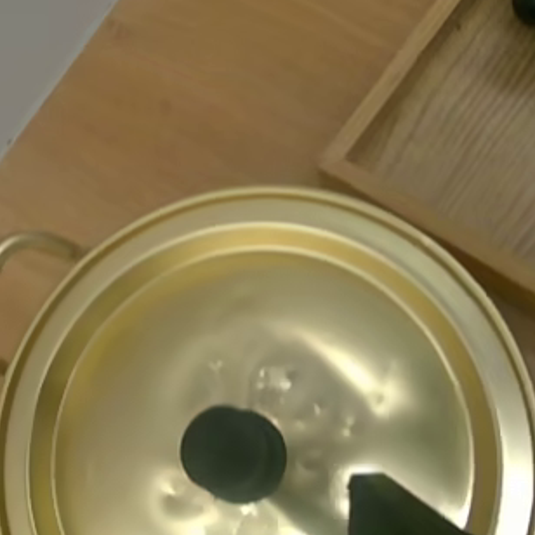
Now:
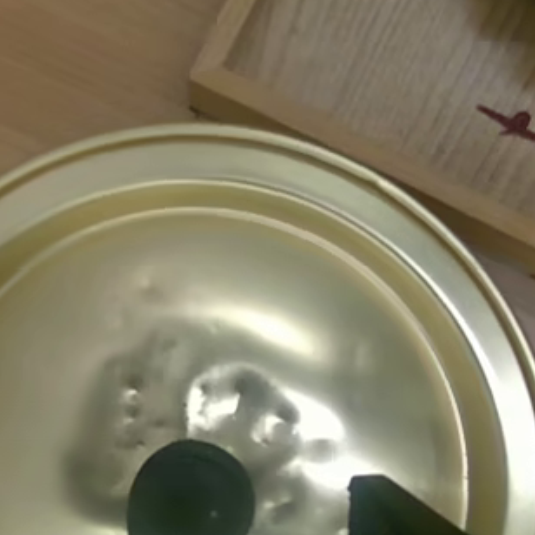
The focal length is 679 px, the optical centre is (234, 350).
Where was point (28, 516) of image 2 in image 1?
[126, 449]
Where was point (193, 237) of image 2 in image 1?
[282, 268]
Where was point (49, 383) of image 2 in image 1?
[161, 356]
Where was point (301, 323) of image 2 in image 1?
[350, 340]
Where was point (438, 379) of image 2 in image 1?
[456, 402]
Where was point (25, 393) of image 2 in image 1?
[143, 361]
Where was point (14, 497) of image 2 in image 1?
[120, 434]
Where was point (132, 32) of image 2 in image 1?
[288, 132]
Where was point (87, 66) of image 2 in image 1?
[250, 155]
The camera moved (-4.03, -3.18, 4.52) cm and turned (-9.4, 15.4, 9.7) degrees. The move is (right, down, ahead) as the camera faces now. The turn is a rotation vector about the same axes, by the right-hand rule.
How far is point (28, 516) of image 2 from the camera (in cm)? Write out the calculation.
Match in image 1: (126, 449)
Lens distortion: small
Corrected for the turn = (126, 449) rotated by (9.4, -15.4, -9.7) degrees = (-61, 374)
Shift in y = 374 - 516 = -142 px
Pixels from centre = 374 - 350 = 24 px
Depth = (focal length * move down - pixels from centre * move ahead) / shift = (679 * (-3.18) - 24 * 4.52) / (-142) = (-2159.22 - 108.48) / (-142) = -2267.7 / (-142) = 16.0 cm
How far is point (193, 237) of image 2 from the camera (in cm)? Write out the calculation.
Match in image 1: (282, 268)
Lens distortion: small
Corrected for the turn = (282, 268) rotated by (9.4, -15.4, -9.7) degrees = (71, 157)
Shift in x = 71 - 193 = -122 px
Pixels from centre = 71 - 234 = -163 px
Depth = (focal length * move right - pixels from centre * move ahead) / shift = (679 * (-4.03) - (-163) * 4.52) / (-122) = (-2736.37 - (-736.76)) / (-122) = -1999.61 / (-122) = 16.4 cm
